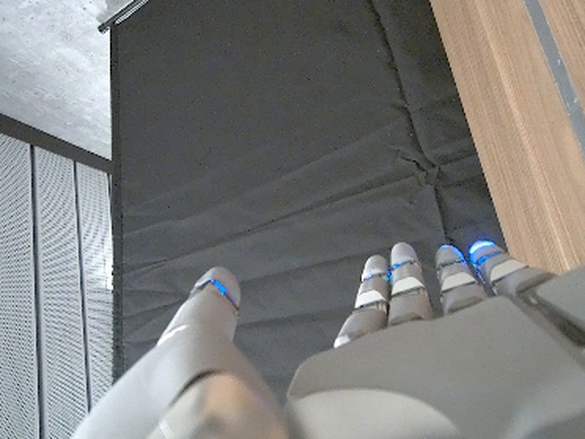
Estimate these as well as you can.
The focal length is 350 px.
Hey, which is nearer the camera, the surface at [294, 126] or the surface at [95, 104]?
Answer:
the surface at [294, 126]
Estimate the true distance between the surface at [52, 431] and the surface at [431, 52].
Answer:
around 172.7 centimeters
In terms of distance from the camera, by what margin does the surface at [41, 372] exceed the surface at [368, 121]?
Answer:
around 73.1 centimeters
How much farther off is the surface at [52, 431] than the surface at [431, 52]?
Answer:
around 73.8 centimeters
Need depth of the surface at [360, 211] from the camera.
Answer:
around 65.1 centimeters
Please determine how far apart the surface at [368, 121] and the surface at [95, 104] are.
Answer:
around 133.7 centimeters
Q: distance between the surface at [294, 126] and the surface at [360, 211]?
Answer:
around 23.3 centimeters
